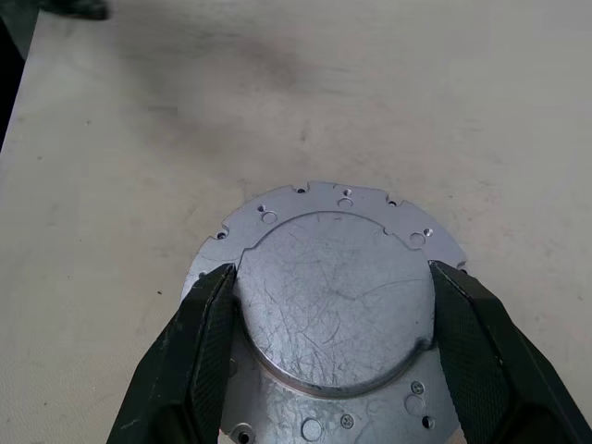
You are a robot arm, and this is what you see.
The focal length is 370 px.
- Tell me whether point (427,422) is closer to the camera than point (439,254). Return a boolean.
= true
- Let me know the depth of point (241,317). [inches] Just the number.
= 3.7
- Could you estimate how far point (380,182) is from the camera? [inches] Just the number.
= 6.7
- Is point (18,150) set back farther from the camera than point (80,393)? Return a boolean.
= true
